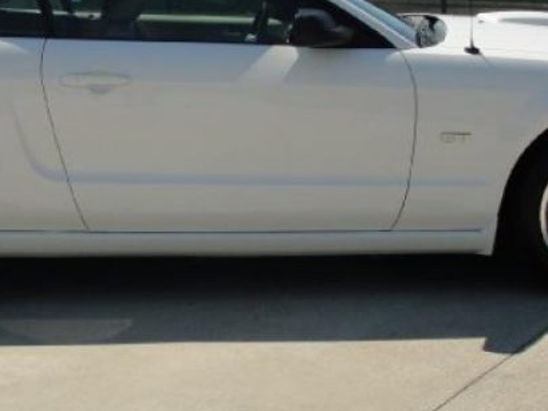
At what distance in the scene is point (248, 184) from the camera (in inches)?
220

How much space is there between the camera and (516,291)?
603cm

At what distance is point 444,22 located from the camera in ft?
21.8

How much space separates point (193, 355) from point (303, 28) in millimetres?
1415

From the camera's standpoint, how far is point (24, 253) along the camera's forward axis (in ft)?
18.5

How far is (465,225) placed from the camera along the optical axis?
5.75 metres

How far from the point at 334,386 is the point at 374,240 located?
3.43ft

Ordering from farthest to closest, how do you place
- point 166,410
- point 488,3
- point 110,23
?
point 488,3 > point 110,23 > point 166,410

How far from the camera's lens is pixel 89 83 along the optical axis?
549 cm

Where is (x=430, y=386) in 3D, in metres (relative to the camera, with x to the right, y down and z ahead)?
(0.55, 0.64, 4.85)

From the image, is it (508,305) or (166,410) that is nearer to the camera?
(166,410)

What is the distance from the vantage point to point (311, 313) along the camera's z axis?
18.6 feet

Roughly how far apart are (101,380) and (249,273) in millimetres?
1540

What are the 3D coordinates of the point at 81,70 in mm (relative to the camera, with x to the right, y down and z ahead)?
(-793, -556, 5490)

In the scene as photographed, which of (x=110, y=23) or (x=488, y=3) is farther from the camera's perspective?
(x=488, y=3)

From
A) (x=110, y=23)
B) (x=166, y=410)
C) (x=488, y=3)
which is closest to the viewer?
(x=166, y=410)

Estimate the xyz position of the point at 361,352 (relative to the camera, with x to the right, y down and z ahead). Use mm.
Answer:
(328, 560, 5204)

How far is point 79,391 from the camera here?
15.6ft

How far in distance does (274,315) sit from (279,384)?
816mm

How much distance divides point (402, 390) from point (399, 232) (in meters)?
1.08

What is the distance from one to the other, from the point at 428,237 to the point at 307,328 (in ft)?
2.26

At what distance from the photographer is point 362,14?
573 centimetres

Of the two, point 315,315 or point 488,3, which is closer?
point 315,315
